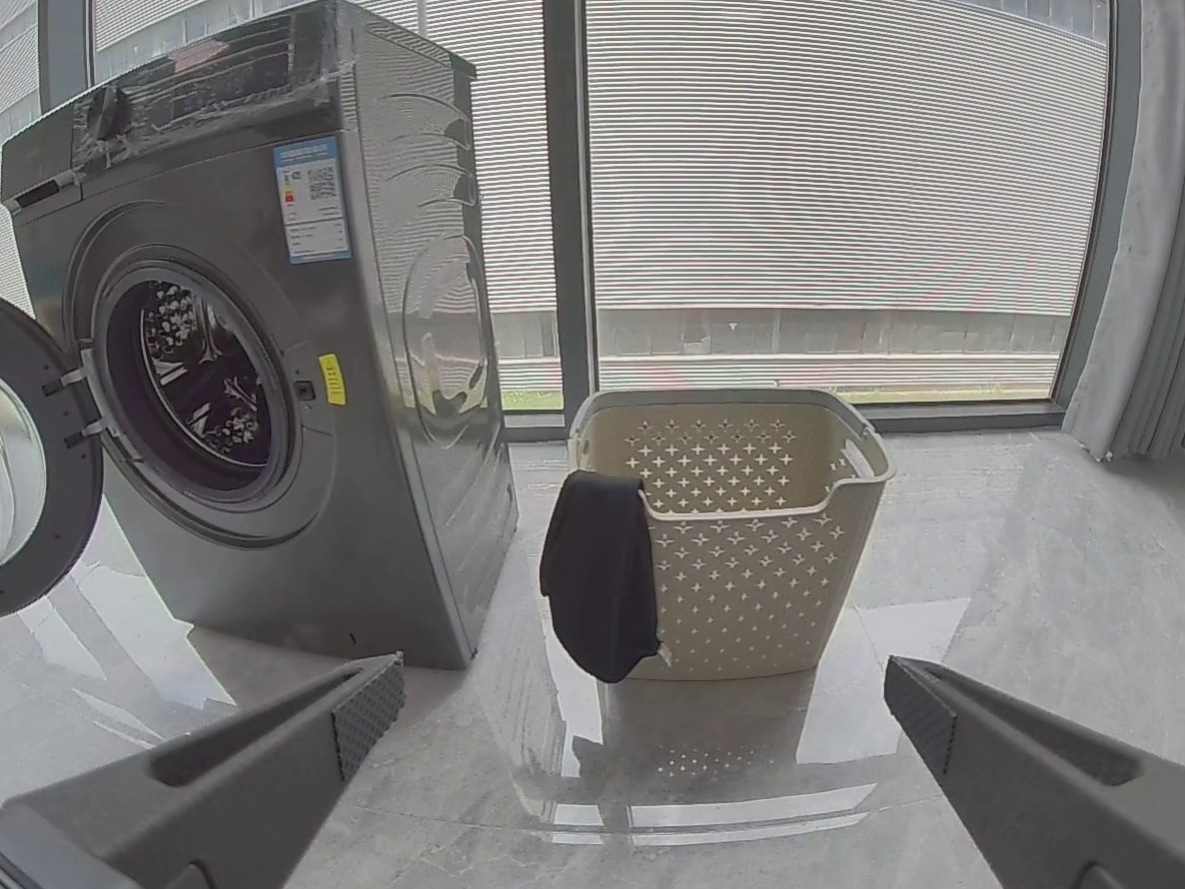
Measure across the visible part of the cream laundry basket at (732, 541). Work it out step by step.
Physical span ≈ 41.5 cm
Edge pixels: (729, 388), (735, 677)
Apparent span = sqrt((735 - 729)^2 + (677 - 388)^2) = 289 px
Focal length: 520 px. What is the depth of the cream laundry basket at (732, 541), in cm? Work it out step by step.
Distance = focal length * physical span / apparent span = 520 * 41.5 / 289 = 74.7 cm
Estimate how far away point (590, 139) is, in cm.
111.2
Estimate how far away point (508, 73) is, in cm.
99.2
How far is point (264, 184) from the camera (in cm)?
40.0
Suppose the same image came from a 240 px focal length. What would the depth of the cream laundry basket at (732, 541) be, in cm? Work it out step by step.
Distance = focal length * physical span / apparent span = 240 * 41.5 / 289 = 34.5 cm
